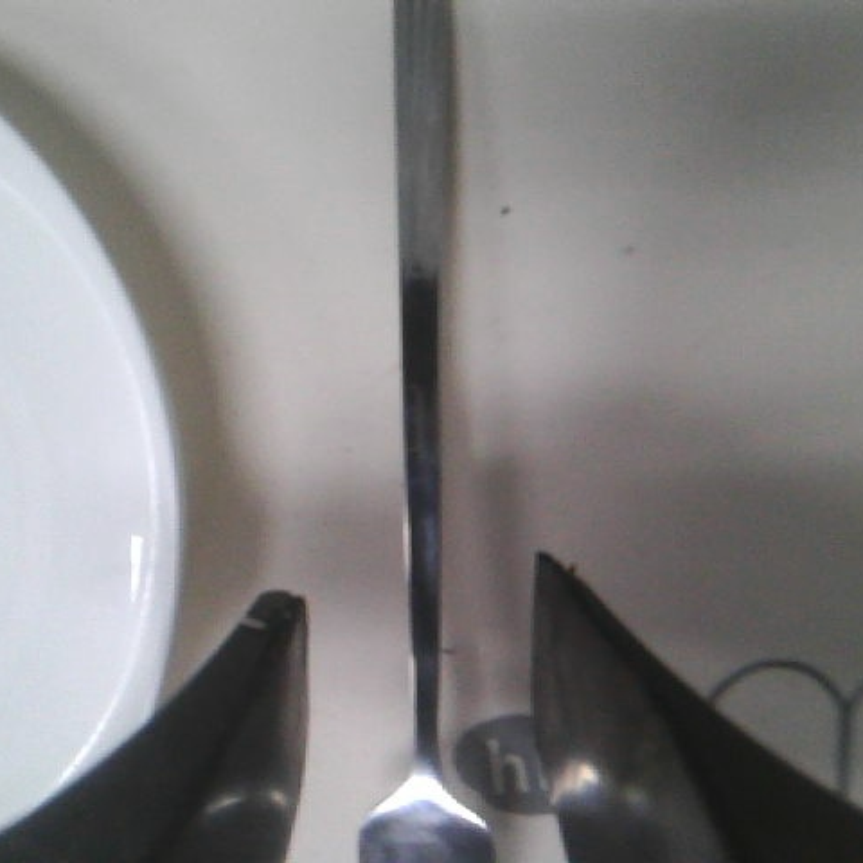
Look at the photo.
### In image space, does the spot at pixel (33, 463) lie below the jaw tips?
No.

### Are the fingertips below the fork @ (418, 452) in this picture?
Yes.

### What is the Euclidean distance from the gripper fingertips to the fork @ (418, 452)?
It's 47 millimetres.

